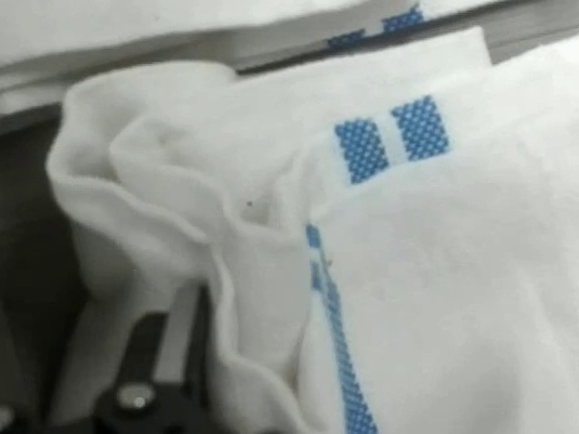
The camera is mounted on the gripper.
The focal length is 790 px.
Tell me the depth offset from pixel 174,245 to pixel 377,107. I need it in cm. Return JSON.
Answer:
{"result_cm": 2.4}
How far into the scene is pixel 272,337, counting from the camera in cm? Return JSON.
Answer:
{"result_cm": 15.8}
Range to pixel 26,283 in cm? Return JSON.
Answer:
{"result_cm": 21.9}
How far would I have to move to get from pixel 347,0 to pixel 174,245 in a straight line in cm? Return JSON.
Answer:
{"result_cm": 6.8}
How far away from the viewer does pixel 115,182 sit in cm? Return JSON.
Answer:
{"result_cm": 17.1}
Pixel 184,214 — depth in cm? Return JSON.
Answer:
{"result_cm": 16.1}
